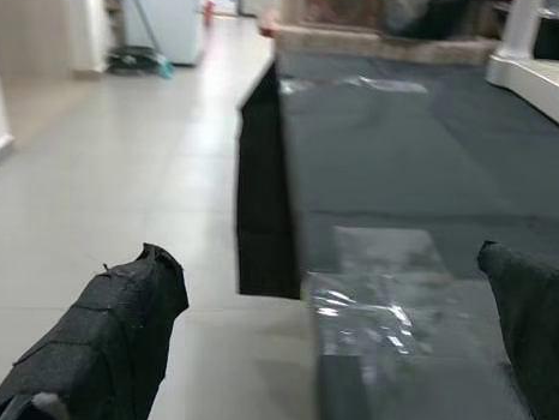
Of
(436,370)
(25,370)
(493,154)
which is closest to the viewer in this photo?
(25,370)

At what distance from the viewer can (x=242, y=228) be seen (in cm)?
92.8

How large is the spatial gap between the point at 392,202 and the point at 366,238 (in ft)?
0.177

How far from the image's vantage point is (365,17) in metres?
1.105

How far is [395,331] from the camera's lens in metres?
0.203

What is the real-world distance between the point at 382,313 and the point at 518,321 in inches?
5.06

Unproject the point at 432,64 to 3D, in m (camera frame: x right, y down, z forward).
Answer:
(0.236, -0.223, 0.753)

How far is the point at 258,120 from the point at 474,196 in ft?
1.751

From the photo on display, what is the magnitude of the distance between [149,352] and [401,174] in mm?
300

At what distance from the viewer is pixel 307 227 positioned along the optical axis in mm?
285

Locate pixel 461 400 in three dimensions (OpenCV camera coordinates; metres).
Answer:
(0.064, 0.067, 0.172)

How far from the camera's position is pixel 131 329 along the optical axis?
0.256 ft

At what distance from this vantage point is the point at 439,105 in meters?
0.540

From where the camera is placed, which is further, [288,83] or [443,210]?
[288,83]

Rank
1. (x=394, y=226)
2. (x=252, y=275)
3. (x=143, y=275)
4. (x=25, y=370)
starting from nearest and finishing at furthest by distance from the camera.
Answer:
(x=25, y=370), (x=143, y=275), (x=394, y=226), (x=252, y=275)

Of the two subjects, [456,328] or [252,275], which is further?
[252,275]

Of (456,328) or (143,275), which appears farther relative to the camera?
(456,328)

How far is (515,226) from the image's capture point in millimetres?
296

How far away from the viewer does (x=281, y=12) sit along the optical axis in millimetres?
1128

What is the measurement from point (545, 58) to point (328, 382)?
0.887 meters

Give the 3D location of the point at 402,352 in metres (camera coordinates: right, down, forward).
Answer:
(0.049, 0.056, 0.193)

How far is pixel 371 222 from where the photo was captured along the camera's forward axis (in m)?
0.291

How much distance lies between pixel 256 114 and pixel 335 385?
2.230 ft
